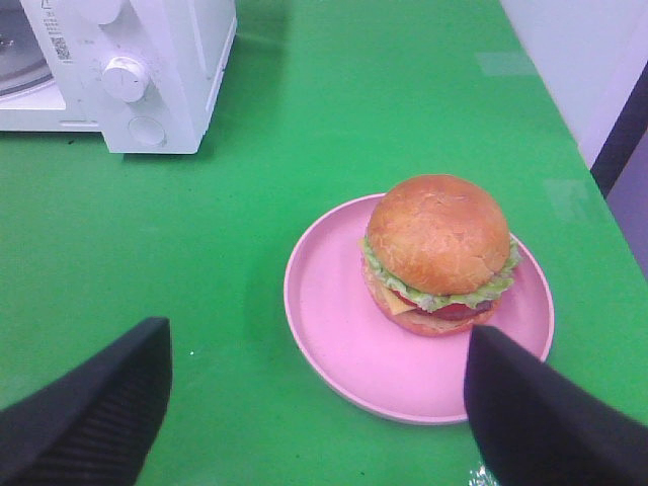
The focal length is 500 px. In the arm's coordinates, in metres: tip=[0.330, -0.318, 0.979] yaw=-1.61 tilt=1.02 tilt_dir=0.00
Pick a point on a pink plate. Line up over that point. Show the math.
Pink plate: at (329, 305)
Where the gripper would land: below the image
Error right in the image ≈ -0.004 m
Error up in the image ≈ 0.145 m
Image right, in the arm's axes = (cos(yaw), sin(yaw)) = (cos(-1.61), sin(-1.61)) = (-0.039, -0.999)
Image up, in the arm's axes = (-sin(yaw), cos(yaw)) = (0.999, -0.039)
Move = error right × image right + error up × image up = -0.004 × (-0.039, -0.999) + 0.145 × (0.999, -0.039) = (0.145, -0.002) m
Goal = tip + move = (0.330, -0.318) + (0.145, -0.002) = (0.475, -0.320) m
Distance to move = √(0.145² + (-0.002)²) = 0.145 m
Lined up before moving (within 0.02 m)? 0.145 ≥ 0.02, so no
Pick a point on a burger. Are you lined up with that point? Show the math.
Burger: at (437, 248)
Where the gripper would land: below the image
Error right in the image ≈ 0.068 m
Error up in the image ≈ 0.136 m
Image right, in the arm's axes = (cos(yaw), sin(yaw)) = (cos(-1.61), sin(-1.61)) = (-0.039, -0.999)
Image up, in the arm's axes = (-sin(yaw), cos(yaw)) = (0.999, -0.039)
Move = error right × image right + error up × image up = 0.068 × (-0.039, -0.999) + 0.136 × (0.999, -0.039) = (0.133, -0.073) m
Goal = tip + move = (0.330, -0.318) + (0.133, -0.073) = (0.463, -0.391) m
Distance to move = √(0.133² + (-0.073)²) = 0.152 m
Lined up (within 0.02 m)? 0.152 ≥ 0.02, so no
